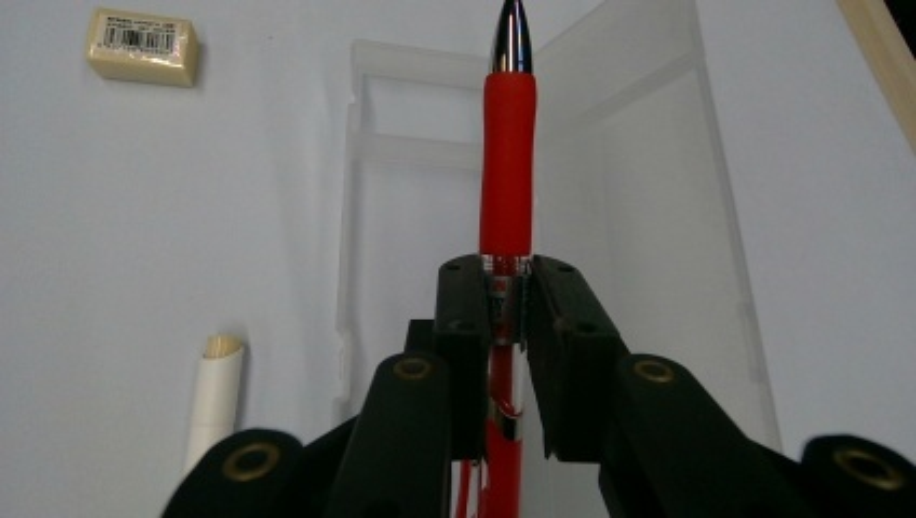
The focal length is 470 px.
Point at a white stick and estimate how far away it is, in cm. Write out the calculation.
Location: (219, 398)
Endpoints: (193, 400), (235, 406)
Apparent size = sqrt((235 - 193)**2 + (406 - 400)**2) = 42 px
True size ~ 1.3 cm
Distance from the camera = focal length * true size / apparent size = 470 * 1.3 / 42 = 14.5 cm
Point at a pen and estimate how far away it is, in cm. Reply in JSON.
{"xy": [508, 175], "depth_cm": 9.2}
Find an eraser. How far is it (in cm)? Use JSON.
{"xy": [145, 44], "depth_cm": 17.2}
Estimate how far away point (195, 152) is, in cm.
17.9
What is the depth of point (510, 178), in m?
0.09
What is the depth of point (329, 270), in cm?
17.9
